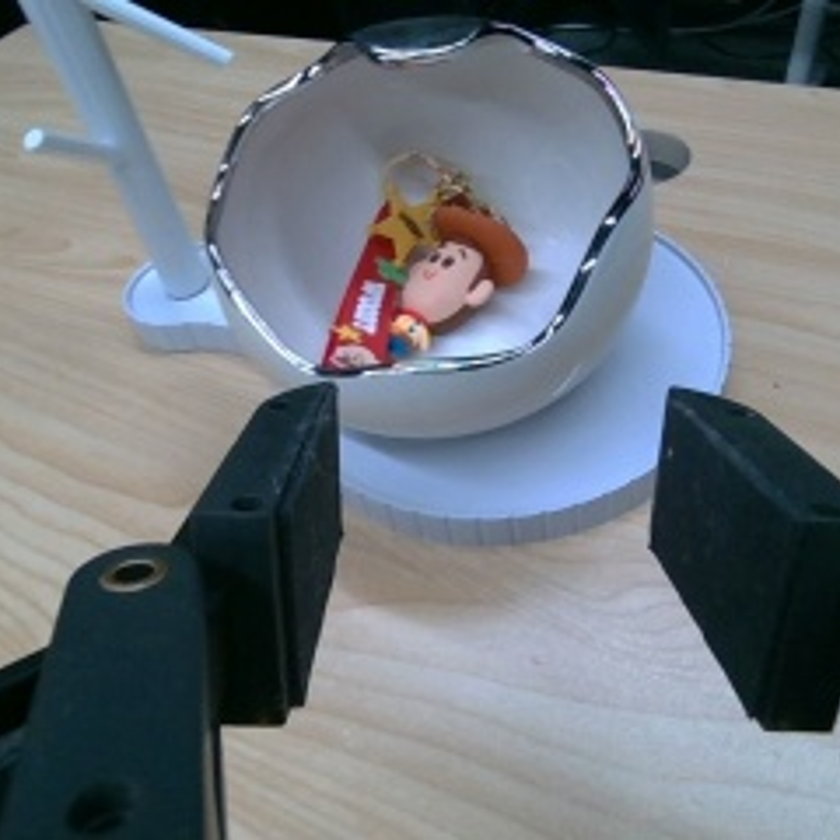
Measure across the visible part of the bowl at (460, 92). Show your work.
Actual size ≈ 12.9 cm
Edge pixels: (208, 229), (652, 229)
Size in pixels = 652 − 208 = 444 px
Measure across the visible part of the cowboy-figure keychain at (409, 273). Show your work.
Actual size ≈ 4.8 cm
Edge pixels: (363, 258), (489, 300)
Size in pixels = √((489 − 363)² + (300 − 258)²) = 133 px
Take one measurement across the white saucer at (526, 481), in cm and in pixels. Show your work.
Actual size ≈ 14.1 cm
Edge pixels: (396, 529), (727, 319)
Size in pixels = √((727 − 396)² + (529 − 319)²) = 392 px
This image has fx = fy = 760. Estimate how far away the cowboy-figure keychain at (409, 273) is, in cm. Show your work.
Distance = focal length × actual size ÷ size in pixels = 760 × 4.8 ÷ 133 = 27.4 cm
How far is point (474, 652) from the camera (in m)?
0.22
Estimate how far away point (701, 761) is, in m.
0.20
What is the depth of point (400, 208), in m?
0.27
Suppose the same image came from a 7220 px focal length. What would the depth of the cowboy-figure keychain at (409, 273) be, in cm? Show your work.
Distance = focal length × actual size ÷ size in pixels = 7220 × 4.8 ÷ 133 = 260.6 cm
